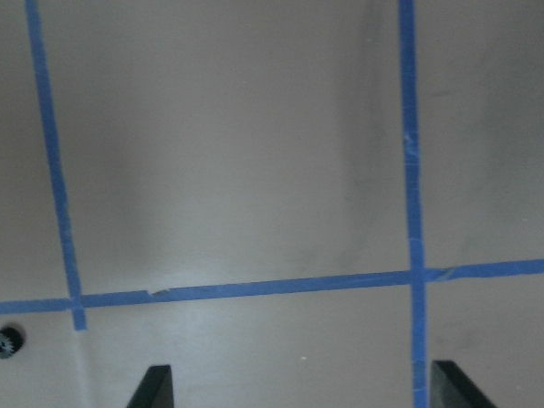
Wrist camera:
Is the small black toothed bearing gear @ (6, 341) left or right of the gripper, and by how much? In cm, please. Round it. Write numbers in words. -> left twenty-one centimetres
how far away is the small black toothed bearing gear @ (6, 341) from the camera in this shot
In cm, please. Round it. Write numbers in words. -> thirty-two centimetres
